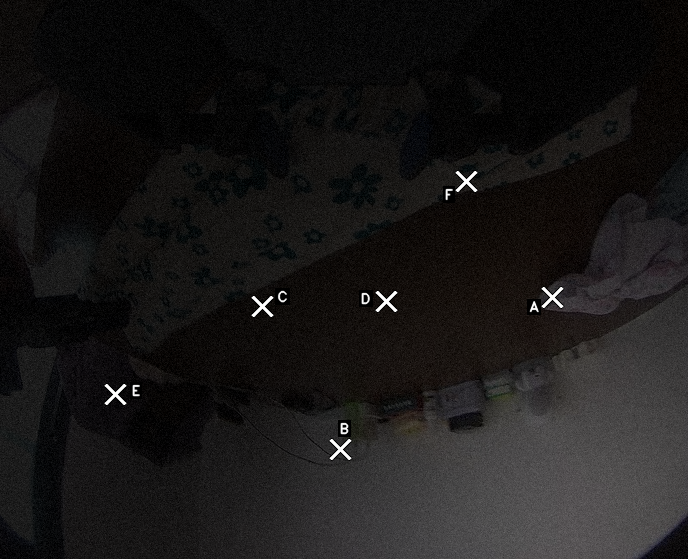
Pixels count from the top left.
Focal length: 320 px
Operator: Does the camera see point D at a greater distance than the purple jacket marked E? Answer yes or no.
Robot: no
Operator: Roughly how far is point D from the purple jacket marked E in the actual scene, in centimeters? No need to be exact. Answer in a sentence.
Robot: From point D to the purple jacket marked E it is 84cm.
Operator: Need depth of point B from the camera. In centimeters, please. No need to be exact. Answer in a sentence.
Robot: Measured from the camera, point B is 74cm away.
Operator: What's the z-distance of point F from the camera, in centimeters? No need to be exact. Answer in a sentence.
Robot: In this image, the depth of point F is roughly 18cm.
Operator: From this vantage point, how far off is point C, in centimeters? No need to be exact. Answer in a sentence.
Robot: Point C is at a depth of 32cm.
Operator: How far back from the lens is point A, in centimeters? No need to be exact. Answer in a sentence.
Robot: The distance between the lens and point A is 30cm.
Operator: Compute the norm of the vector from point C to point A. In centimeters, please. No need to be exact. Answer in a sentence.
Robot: The vector from point C to point A has a length of 31cm.
